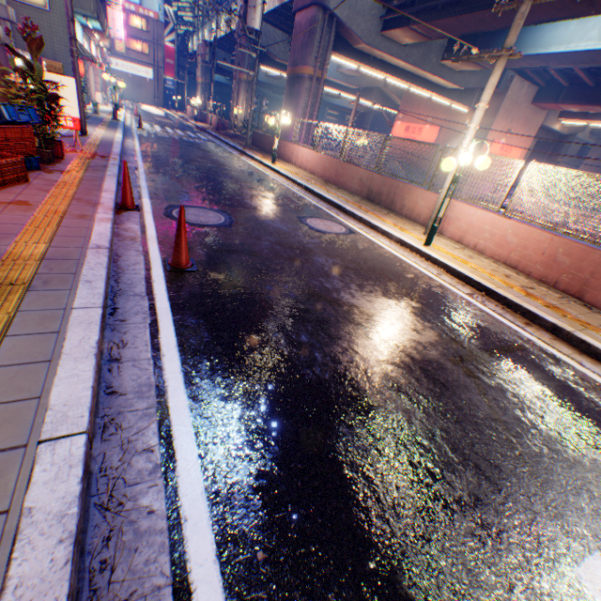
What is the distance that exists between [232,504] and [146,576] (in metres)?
0.50

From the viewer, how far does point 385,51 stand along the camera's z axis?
1895cm

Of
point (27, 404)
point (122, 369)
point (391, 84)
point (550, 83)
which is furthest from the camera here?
point (391, 84)

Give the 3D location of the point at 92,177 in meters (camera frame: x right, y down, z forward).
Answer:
(-4.42, -2.60, 6.38)

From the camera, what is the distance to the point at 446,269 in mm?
6531

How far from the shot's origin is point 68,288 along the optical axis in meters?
2.93

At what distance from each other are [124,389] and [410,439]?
234cm

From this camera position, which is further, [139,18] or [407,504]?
[139,18]

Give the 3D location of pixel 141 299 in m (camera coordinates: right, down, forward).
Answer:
(-1.79, -0.02, 3.38)

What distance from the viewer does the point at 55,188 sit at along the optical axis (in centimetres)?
532

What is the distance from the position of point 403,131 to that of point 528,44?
699 inches

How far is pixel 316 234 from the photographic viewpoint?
709cm

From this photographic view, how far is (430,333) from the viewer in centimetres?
414

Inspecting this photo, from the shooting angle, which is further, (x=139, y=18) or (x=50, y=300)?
(x=139, y=18)

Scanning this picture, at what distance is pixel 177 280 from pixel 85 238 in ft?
4.26

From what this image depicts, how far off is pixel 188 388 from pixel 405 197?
9.55 meters

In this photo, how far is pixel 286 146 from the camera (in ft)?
56.7

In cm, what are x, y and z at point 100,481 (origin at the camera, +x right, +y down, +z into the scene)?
(-117, 105, 175)

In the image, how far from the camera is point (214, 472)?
1949mm

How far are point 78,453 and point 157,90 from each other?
67.0 m

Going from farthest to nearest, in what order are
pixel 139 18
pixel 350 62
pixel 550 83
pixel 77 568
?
pixel 139 18 > pixel 550 83 > pixel 350 62 > pixel 77 568

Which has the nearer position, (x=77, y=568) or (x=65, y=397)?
(x=77, y=568)

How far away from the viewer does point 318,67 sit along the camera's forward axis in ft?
60.0
